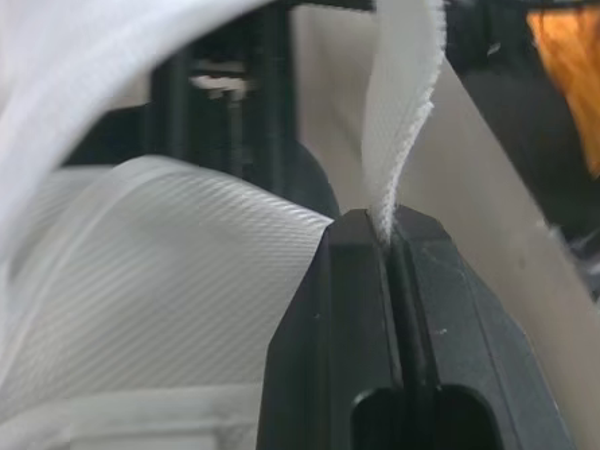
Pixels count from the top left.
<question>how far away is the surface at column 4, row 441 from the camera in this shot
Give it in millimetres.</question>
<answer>Approx. 82mm</answer>
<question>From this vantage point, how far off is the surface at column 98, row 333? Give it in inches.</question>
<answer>Approx. 3.5in</answer>
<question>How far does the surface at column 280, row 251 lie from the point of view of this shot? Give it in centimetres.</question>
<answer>Approx. 9.6cm</answer>
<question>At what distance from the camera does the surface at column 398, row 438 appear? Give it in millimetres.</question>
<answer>Approx. 61mm</answer>
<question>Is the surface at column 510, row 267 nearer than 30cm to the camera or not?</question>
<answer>Yes</answer>
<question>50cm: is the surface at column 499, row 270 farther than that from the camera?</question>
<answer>No</answer>
